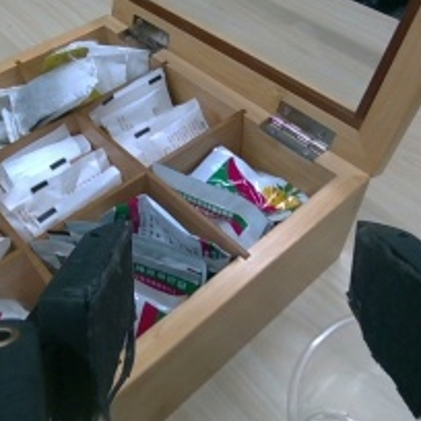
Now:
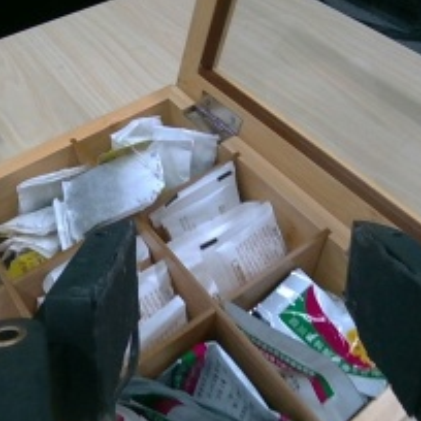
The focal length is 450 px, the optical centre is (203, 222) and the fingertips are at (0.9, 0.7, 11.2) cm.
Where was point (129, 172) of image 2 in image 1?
[67, 74]
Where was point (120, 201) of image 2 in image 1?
[60, 96]
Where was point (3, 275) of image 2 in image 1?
out of view
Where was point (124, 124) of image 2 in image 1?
[64, 46]
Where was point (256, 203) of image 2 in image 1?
[185, 103]
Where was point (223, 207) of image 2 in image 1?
[157, 109]
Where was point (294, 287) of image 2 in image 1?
[217, 160]
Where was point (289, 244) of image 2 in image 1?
[212, 125]
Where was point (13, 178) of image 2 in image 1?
out of view
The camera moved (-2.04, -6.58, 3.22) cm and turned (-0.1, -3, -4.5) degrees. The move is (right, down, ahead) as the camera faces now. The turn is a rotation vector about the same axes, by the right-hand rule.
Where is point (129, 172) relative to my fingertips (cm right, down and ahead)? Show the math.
Match in image 1: (67, 74)
Lens distortion: small
With the camera's turn undone = (67, 74) rotated by (0.1, 3, 4.5) degrees = (104, 66)
Shift in y = 66 - 172 = -106 px
Pixels from centre = 66 - 222 = -156 px
Depth = (focal length · move down - pixels from centre · move ahead) / shift = (450 · (-6.58) - (-156) · 3.22) / (-106) = (-2961 - (-502.32)) / (-106) = -2458.68 / (-106) = 23.2 cm
Right of the camera = (x - centre x) · depth / focal length = (129 - 203) · 23.2 / 450 = -3.8 cm
Down from the camera = (y - centre y) · depth / focal length = (172 - 222) · 23.2 / 450 = -2.6 cm
Offset = (right, down, depth) - fingertips = (-3.8, -2.6, 23.2) - (0.9, 0.7, 11.2) = (-4.7, -3.3, 12.0) cm
Would the fingertips close on that exact spot? no
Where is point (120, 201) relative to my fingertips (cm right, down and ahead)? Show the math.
Match in image 1: (60, 96)
Lens distortion: small
With the camera's turn undone = (60, 96) rotated by (0.1, 3, 4.5) degrees = (96, 87)
Shift in y = 87 - 201 = -114 px
Pixels from centre = 87 - 222 = -135 px
Depth = (focal length · move down - pixels from centre · move ahead) / shift = (450 · (-6.58) - (-135) · 3.22) / (-114) = (-2961 - (-434.7)) / (-114) = -2526.3 / (-114) = 22.2 cm
Right of the camera = (x - centre x) · depth / focal length = (120 - 203) · 22.2 / 450 = -4.1 cm
Down from the camera = (y - centre y) · depth / focal length = (201 - 222) · 22.2 / 450 = -1.0 cm
Offset = (right, down, depth) - fingertips = (-4.1, -1.0, 22.2) - (0.9, 0.7, 11.2) = (-5.0, -1.7, 11.0) cm
Would the fingertips close on that exact spot? no
